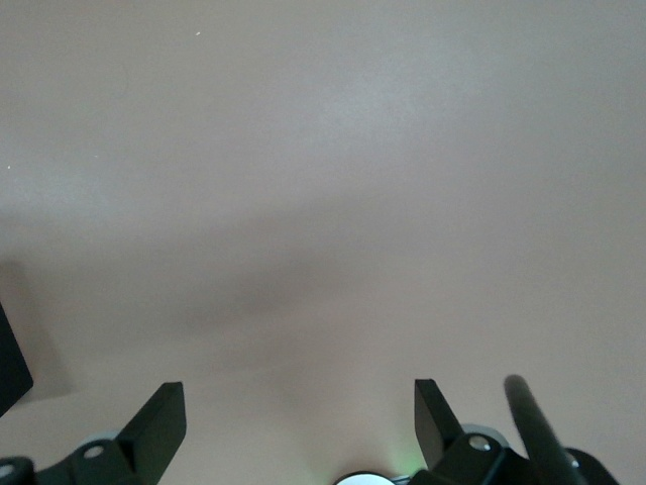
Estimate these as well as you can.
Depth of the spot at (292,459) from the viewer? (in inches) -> 28.1 in
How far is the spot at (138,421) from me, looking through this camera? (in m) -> 0.117 m
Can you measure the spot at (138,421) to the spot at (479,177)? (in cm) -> 58.2 cm
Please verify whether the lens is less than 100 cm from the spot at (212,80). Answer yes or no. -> Yes
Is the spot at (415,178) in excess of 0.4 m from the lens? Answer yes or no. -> Yes
